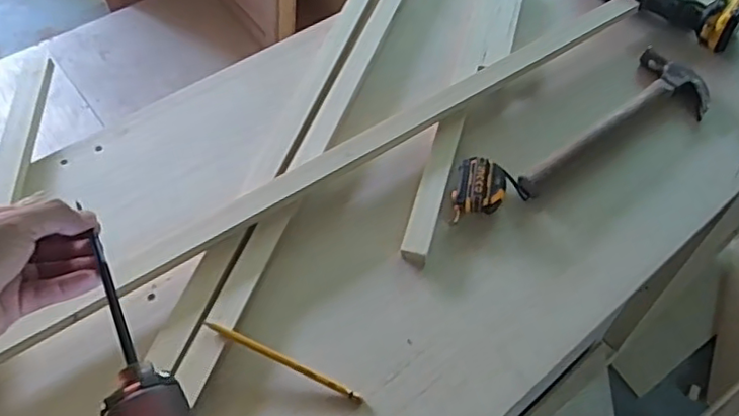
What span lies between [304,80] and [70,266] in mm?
438

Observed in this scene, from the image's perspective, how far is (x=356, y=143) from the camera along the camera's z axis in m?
0.777

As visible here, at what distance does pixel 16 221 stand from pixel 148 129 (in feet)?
1.384

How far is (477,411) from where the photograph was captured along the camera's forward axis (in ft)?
2.006

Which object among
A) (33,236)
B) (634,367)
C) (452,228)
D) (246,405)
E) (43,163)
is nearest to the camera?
(33,236)

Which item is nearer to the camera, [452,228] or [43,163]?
[452,228]

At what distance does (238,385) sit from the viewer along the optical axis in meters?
0.617

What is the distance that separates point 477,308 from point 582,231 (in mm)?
163

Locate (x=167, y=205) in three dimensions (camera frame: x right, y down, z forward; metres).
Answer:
(-0.241, -0.004, 0.767)

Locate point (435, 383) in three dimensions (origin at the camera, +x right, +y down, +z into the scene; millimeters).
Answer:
(70, 180, 630)

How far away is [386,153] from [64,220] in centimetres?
39.7

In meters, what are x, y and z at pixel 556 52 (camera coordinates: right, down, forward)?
(0.263, -0.219, 0.818)

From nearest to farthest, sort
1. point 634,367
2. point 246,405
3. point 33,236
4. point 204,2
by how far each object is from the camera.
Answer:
point 33,236 < point 246,405 < point 634,367 < point 204,2

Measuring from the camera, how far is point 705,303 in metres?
1.530

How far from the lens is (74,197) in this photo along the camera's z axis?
76.9 centimetres

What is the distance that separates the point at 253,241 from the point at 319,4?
1.308 meters

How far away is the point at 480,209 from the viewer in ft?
2.330

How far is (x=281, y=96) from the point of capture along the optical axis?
0.832m

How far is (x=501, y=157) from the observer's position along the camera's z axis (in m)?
0.756

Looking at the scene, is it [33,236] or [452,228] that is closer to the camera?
[33,236]

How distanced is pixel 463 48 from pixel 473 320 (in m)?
0.403

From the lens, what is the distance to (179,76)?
195.2cm

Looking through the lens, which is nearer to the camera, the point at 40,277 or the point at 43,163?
the point at 40,277
